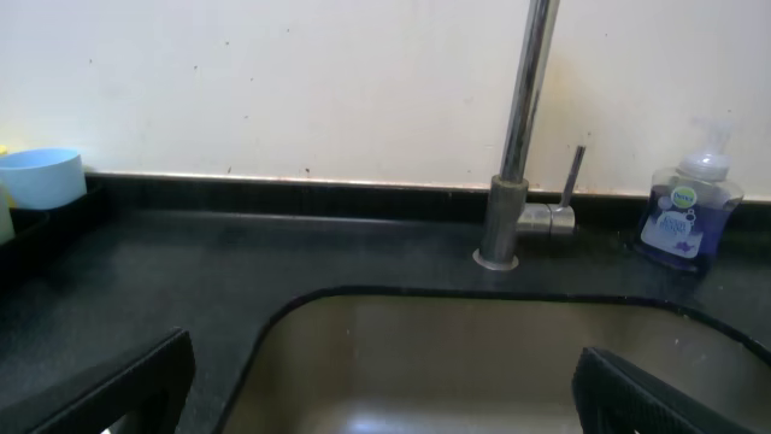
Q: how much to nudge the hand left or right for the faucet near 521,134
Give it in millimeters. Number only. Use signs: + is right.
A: 120
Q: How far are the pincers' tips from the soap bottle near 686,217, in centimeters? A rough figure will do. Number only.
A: 45
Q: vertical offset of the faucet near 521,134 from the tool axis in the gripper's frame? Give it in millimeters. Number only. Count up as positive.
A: -27
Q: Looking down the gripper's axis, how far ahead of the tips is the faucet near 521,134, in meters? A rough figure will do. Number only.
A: 0.28
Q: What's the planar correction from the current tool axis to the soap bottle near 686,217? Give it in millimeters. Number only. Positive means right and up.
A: [313, -119]
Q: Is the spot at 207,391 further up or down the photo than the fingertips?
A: down
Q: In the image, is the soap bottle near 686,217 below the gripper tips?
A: no
